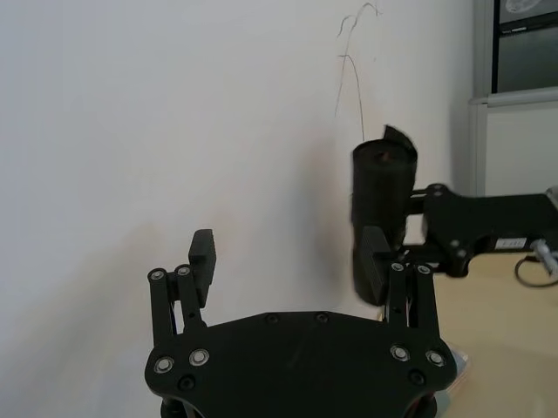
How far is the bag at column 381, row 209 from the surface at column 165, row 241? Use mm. 168
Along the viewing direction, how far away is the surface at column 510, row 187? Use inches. 30.3
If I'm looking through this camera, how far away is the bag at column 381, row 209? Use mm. 276
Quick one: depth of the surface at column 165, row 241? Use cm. 20.3
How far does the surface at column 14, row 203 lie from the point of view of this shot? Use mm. 143
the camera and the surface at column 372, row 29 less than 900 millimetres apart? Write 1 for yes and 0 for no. 1
